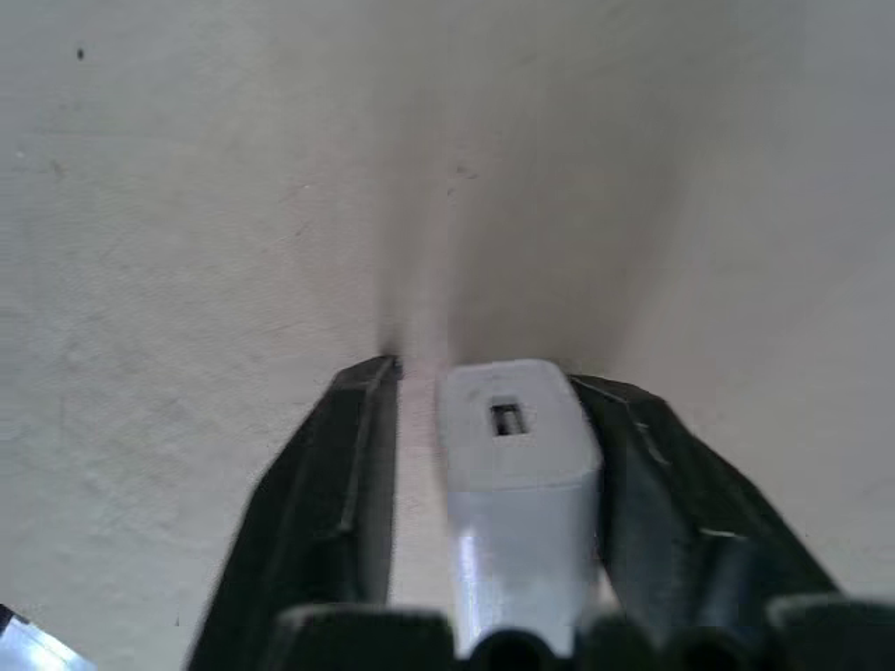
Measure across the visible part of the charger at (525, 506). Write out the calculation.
True span: about 2.1 cm
Edges: (449, 514), (599, 499)
Span in the image = sqrt((599 - 449)^2 + (514 - 499)^2) = 151 px
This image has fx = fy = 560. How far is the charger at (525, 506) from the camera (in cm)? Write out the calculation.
Distance from the camera = focal length * true span / span in the image = 560 * 2.1 / 151 = 7.8 cm
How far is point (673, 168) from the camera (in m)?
0.085
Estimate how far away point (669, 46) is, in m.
0.078
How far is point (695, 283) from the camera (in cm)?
9.3
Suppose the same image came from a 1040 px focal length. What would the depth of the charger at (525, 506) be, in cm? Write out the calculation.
Distance from the camera = focal length * true span / span in the image = 1040 * 2.1 / 151 = 14.5 cm
